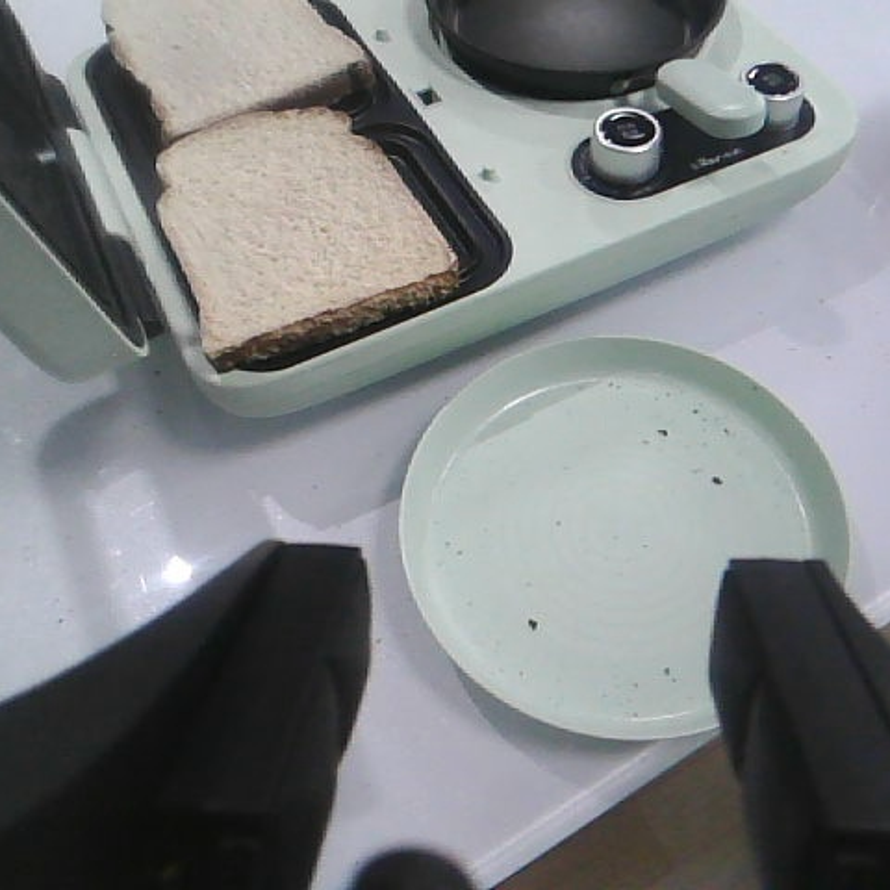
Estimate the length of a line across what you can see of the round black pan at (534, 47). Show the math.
Physical size ≈ 13.0 cm
Edge pixels: (447, 50), (698, 50)
Apparent size = 698 - 447 = 251 px
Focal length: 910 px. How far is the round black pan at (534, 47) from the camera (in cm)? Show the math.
Distance = focal length * physical size / apparent size = 910 * 13.0 / 251 = 47.1 cm
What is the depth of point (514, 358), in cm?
41.9
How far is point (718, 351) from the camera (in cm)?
45.3
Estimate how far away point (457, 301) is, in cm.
39.1
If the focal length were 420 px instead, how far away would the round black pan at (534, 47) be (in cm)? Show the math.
Distance = focal length * physical size / apparent size = 420 * 13.0 / 251 = 21.8 cm
